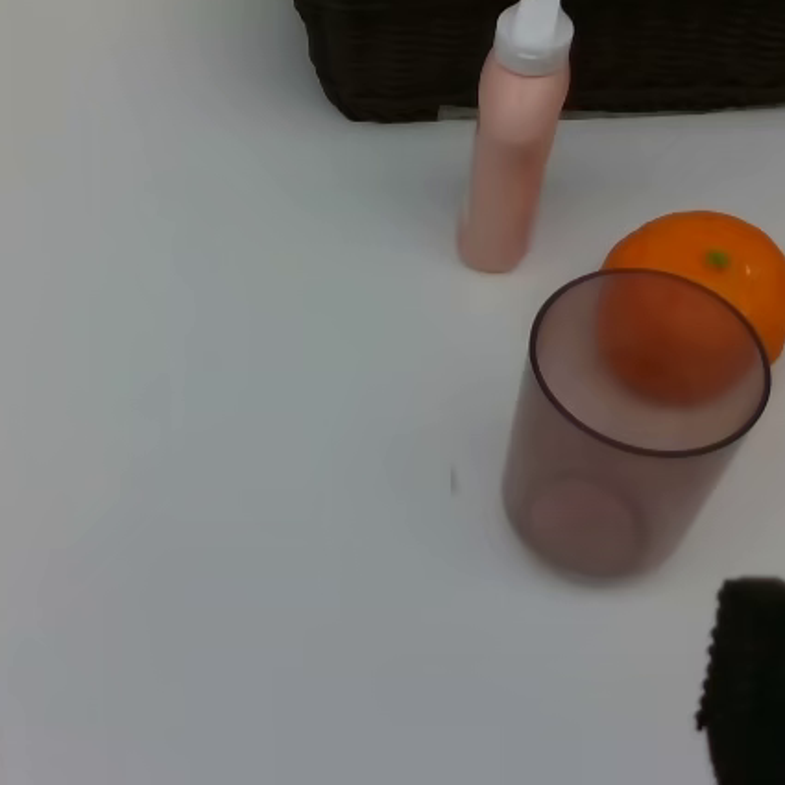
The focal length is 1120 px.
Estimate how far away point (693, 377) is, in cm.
36.3
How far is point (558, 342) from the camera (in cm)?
35.8
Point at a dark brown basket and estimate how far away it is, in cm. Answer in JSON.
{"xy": [747, 37], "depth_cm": 49.8}
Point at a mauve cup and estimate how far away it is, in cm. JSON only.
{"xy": [630, 422], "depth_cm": 38.6}
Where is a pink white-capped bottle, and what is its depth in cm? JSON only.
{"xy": [519, 132], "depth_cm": 42.6}
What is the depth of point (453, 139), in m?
0.536
